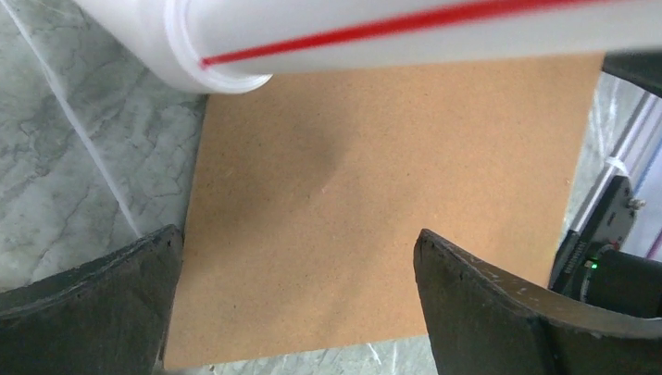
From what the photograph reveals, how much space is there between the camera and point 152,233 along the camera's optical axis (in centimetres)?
13.1

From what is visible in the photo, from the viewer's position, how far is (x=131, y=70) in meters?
0.131

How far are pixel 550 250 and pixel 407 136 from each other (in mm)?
201

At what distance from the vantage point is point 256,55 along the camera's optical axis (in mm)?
83

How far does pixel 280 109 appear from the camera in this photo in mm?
165

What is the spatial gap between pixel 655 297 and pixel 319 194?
0.295 metres

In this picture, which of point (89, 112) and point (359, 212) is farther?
point (359, 212)

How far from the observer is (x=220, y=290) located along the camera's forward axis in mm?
164

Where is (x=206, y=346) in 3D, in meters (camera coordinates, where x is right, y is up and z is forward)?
(-0.052, -0.067, 0.165)

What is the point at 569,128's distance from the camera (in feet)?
1.033

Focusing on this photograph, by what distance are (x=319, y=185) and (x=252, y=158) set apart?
3.6cm

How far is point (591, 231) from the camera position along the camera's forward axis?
364 mm

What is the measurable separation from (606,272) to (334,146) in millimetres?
292

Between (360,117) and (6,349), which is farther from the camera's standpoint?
(360,117)

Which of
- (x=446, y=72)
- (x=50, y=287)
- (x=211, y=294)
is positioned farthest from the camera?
(x=446, y=72)

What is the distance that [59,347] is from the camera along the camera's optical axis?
75mm

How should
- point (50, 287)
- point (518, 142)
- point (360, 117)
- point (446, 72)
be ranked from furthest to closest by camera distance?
point (518, 142) → point (446, 72) → point (360, 117) → point (50, 287)

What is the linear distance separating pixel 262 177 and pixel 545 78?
224 mm

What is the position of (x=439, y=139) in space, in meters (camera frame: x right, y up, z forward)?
(0.061, 0.027, 0.228)

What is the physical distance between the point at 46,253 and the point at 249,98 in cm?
8.9

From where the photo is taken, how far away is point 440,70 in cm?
21.8

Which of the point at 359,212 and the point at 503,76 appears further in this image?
the point at 503,76

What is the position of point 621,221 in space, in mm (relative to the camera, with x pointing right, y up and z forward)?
(283, -33, 399)
